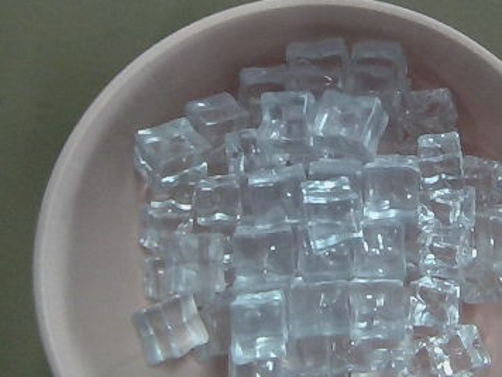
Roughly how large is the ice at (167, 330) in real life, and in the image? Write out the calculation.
Physical size ≈ 2.6 cm
Endpoints: (142, 341), (199, 317)
Apparent size = sqrt((199 - 142)^2 + (341 - 317)^2) = 62 px
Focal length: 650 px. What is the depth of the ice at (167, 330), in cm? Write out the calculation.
Depth = focal length * physical size / apparent size = 650 * 2.6 / 62 = 27.3 cm
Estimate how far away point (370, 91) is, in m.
0.268
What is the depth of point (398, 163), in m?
0.265
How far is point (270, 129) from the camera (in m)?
0.265
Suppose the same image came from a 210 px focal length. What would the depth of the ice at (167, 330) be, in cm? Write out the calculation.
Depth = focal length * physical size / apparent size = 210 * 2.6 / 62 = 8.8 cm
